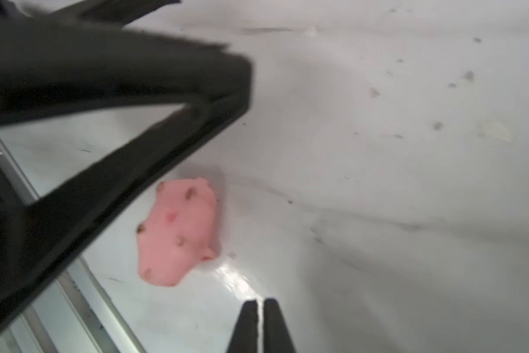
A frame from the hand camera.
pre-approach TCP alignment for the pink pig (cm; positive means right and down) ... (-3.4, -0.1)
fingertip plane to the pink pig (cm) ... 3.7
